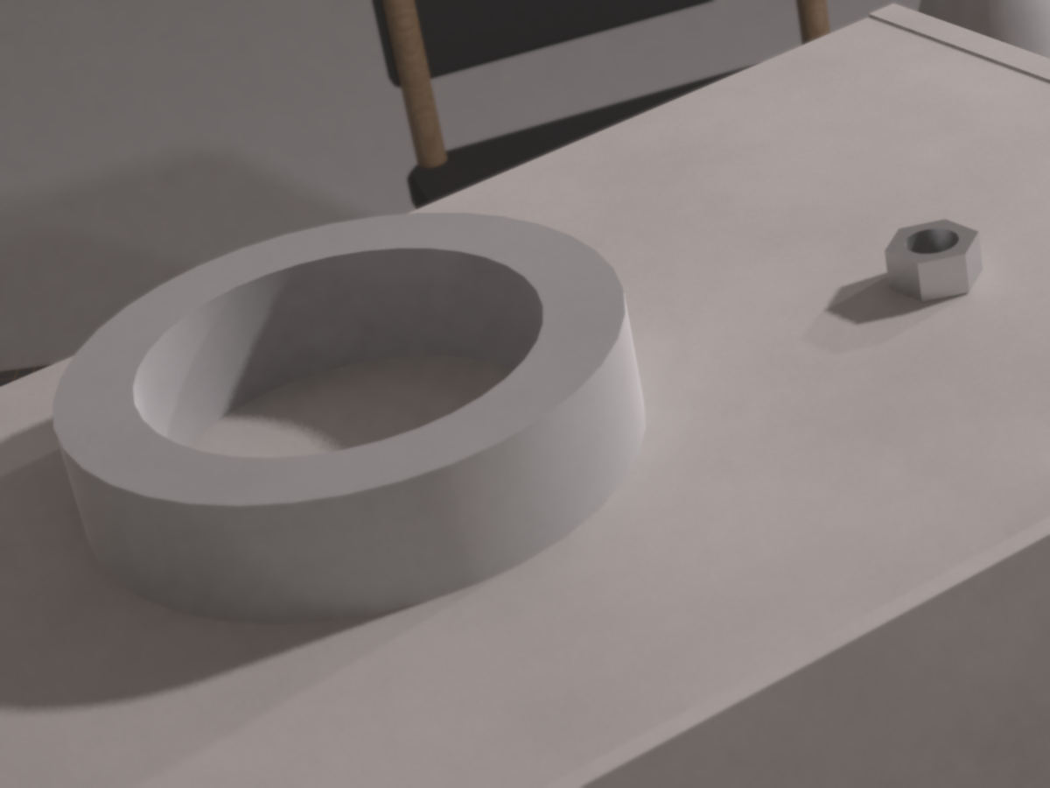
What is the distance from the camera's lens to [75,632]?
1.537 feet

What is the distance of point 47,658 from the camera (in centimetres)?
46.3

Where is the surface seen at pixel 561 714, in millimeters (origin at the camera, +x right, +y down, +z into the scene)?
(6, 50, 423)

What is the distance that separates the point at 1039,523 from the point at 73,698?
0.534 ft

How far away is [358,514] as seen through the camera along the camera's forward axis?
44.7 cm

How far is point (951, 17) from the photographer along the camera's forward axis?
1025mm

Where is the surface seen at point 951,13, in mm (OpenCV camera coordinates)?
(162, -144, 1025)

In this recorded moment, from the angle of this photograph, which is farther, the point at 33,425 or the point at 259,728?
the point at 33,425

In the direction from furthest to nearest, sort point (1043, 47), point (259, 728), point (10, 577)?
point (1043, 47), point (10, 577), point (259, 728)

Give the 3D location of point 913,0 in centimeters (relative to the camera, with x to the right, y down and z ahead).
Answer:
(54.6, -55.3, 380.5)

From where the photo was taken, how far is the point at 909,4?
3.79 m

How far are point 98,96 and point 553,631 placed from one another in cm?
368.1

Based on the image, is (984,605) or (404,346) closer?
(984,605)

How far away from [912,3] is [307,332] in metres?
3.36

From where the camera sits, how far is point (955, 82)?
23.70 inches

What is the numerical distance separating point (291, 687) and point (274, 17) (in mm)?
3824

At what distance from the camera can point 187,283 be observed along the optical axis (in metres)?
0.53

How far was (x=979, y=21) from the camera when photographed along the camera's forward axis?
3.345 ft

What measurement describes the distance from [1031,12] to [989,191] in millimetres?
486

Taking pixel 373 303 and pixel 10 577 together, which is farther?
pixel 373 303

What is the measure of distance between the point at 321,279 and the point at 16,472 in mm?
70

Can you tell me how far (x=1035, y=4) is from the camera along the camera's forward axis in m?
1.02

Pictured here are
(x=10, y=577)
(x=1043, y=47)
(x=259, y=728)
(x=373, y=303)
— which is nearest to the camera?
(x=259, y=728)
